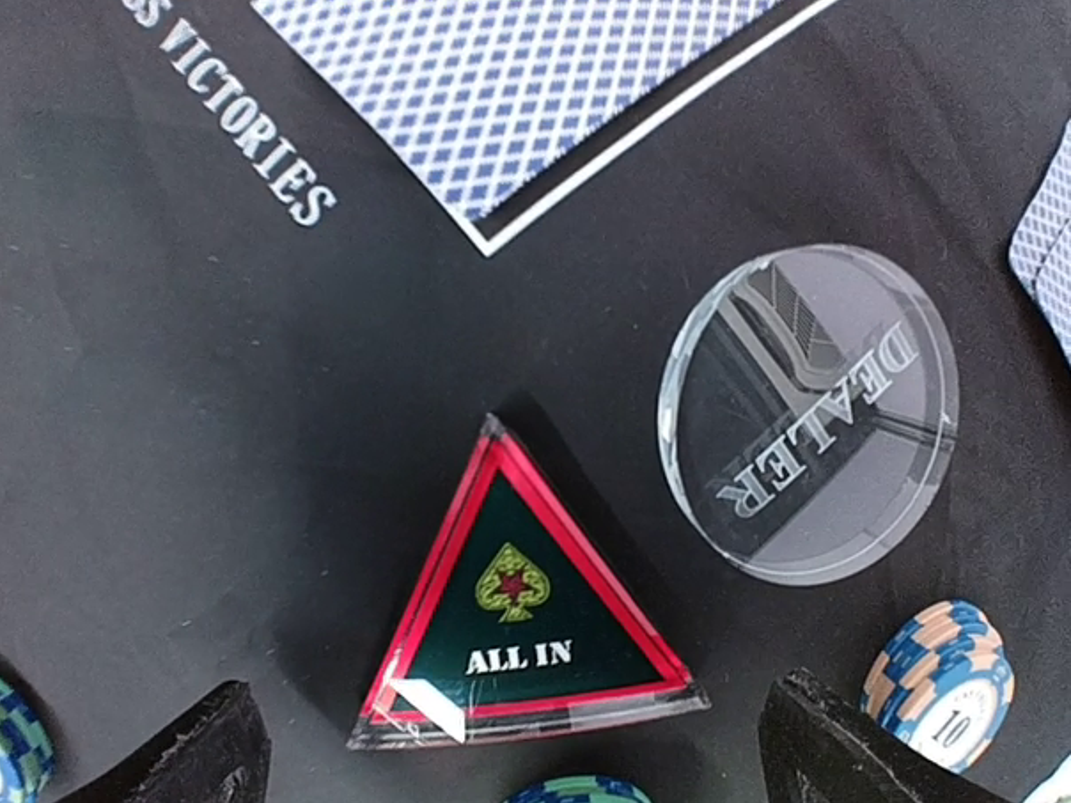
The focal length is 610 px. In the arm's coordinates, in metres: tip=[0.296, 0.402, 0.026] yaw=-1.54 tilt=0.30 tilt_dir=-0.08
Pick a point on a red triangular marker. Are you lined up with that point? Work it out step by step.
Red triangular marker: at (522, 642)
Going straight down, the gripper lands at: (511, 683)
Offset right in the image ≈ 0.002 m
Offset up in the image ≈ 0.009 m
Image right, in the arm's axes = (cos(yaw), sin(yaw)) = (cos(-1.54), sin(-1.54)) = (0.031, -1.000)
Image up, in the arm's axes = (-sin(yaw), cos(yaw)) = (1.000, 0.031)
Move = offset right · image right + offset up · image up = 0.002 · (0.031, -1.000) + 0.009 · (1.000, 0.031) = (0.009, -0.002) m
Goal = tip + move = (0.296, 0.402) + (0.009, -0.002) = (0.305, 0.400) m
Length of the move = √(0.009² + (-0.002)²) = 0.009 m
Lined up (within 0.02 m)? 0.009 < 0.02, so yes
